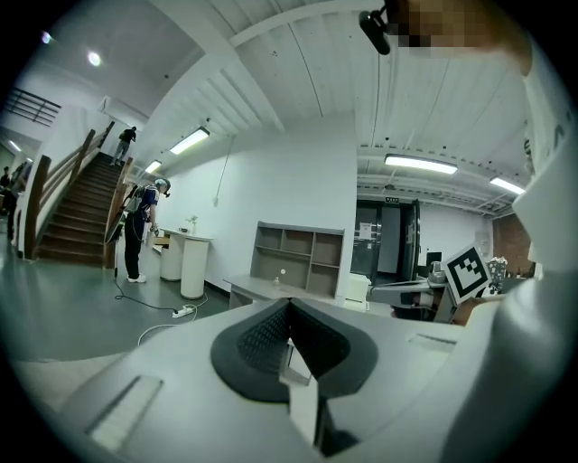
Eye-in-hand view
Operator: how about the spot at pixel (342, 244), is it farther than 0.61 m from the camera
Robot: yes
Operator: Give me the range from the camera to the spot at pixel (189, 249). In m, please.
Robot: about 1.38 m
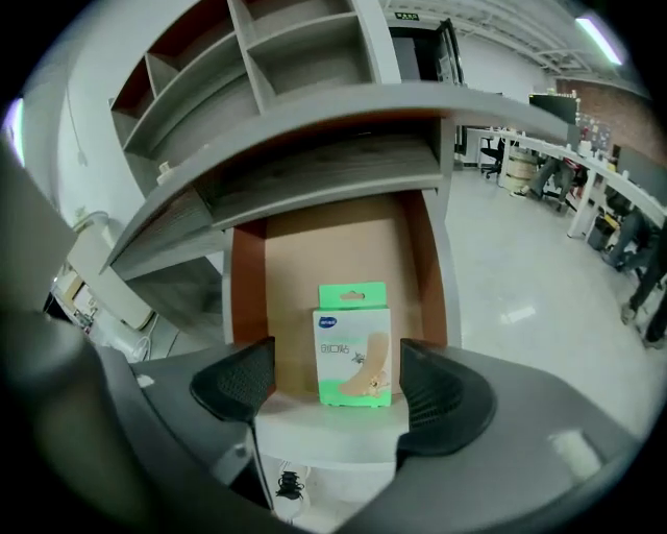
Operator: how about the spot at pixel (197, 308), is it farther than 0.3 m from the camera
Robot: yes
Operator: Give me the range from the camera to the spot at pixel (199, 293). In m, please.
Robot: about 0.63 m
